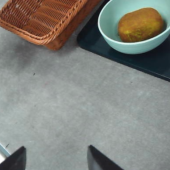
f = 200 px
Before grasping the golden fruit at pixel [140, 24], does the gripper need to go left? No.
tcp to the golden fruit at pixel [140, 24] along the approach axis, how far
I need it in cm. Roughly 23.8 cm.
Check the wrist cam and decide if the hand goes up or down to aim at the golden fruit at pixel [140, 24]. Nudge it up.
